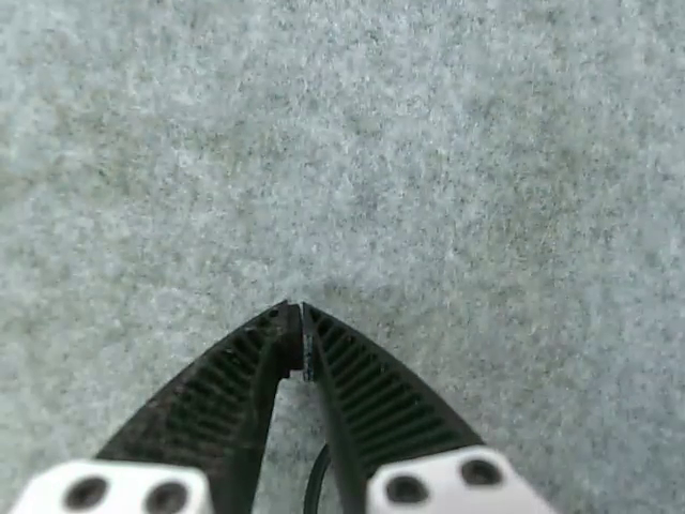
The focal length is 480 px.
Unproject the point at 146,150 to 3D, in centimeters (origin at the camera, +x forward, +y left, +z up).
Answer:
(13.4, 5.2, 2.7)

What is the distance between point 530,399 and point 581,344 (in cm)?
2.2

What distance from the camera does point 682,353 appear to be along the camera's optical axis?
14.2cm

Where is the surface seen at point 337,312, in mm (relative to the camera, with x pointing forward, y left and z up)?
(135, 0, -17)

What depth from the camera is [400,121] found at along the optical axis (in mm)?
140

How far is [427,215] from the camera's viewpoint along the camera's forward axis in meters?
0.139

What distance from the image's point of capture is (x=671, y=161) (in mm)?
147

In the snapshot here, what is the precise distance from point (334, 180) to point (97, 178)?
0.064 m

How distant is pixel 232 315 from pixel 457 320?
2.47 inches

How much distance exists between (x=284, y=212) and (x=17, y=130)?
75 mm

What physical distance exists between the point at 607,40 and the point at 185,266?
5.60 inches

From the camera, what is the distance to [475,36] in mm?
144

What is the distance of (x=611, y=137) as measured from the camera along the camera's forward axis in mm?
146

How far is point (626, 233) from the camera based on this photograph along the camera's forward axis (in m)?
0.144

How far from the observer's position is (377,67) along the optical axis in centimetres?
14.1

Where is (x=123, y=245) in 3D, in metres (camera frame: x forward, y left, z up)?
(0.132, 0.057, 0.001)

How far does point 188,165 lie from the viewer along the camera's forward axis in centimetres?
13.5

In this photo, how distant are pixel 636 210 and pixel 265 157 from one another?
0.110m
